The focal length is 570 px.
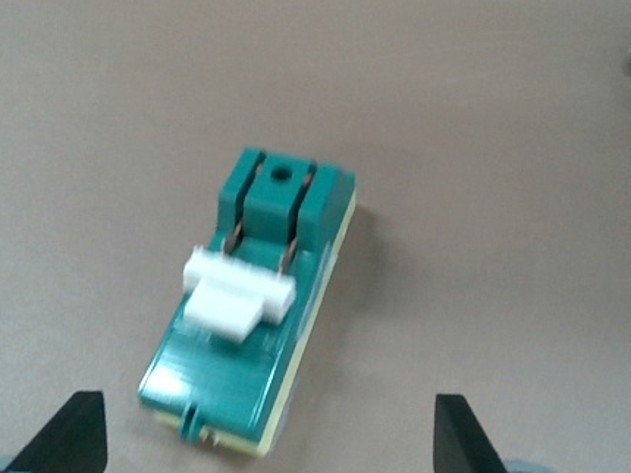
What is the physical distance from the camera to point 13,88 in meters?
0.333

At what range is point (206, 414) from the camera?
186 millimetres

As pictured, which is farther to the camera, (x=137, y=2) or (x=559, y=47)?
(x=137, y=2)

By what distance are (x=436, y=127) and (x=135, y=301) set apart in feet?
0.570

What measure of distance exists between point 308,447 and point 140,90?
0.225 meters

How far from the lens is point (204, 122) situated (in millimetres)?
309

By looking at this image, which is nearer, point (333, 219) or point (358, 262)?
point (333, 219)

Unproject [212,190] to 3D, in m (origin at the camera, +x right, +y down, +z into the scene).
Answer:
(-0.051, -0.023, 0.279)

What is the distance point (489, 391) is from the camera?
0.706 feet

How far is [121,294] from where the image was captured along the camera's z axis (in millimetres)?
247

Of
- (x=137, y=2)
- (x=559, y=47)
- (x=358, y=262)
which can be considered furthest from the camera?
(x=137, y=2)

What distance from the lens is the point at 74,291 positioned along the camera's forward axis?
249mm

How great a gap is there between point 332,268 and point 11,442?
138 millimetres

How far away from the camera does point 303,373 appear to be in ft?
0.728

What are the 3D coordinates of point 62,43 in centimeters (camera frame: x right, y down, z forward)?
(-16.4, -12.5, 35.9)

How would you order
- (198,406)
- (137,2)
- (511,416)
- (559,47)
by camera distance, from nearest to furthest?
(198,406) < (511,416) < (559,47) < (137,2)

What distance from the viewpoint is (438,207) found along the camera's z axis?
267 millimetres

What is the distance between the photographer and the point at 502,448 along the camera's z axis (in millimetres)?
203

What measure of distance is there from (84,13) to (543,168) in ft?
1.019

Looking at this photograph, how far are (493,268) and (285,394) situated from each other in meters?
0.106

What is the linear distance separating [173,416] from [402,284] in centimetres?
10.6

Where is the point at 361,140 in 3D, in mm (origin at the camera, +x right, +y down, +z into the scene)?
(24, -50, 295)

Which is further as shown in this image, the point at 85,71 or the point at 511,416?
the point at 85,71
